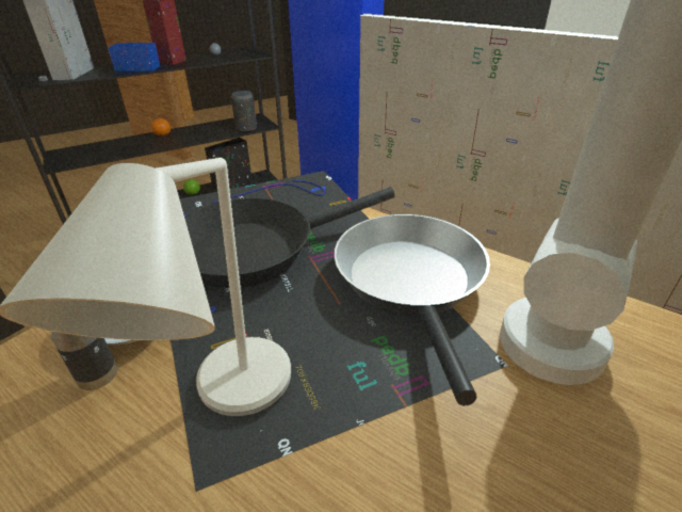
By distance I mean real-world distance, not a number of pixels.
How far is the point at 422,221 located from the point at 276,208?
27.4 centimetres

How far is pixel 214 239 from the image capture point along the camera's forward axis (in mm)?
810

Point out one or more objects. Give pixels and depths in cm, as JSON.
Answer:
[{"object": "pan", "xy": [260, 236], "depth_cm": 81.7}]

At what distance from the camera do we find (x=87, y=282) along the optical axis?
202mm

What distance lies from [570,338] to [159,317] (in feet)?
1.543

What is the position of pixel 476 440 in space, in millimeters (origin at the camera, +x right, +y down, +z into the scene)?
(150, 203, 489)

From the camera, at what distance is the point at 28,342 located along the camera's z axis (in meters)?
0.614

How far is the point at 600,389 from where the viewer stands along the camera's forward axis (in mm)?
541

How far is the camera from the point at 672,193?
2.709 ft

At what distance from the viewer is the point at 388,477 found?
45.7 cm

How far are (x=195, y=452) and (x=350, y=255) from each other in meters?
0.380

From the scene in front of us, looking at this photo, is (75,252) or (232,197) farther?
(232,197)

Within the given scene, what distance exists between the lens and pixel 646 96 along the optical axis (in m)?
0.373

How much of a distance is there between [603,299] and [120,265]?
1.510 ft

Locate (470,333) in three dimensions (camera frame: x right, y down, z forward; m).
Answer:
(0.181, 0.108, 0.619)

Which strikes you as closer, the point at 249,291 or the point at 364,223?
the point at 249,291

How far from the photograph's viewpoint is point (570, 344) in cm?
54.1

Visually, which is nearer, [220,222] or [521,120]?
[220,222]
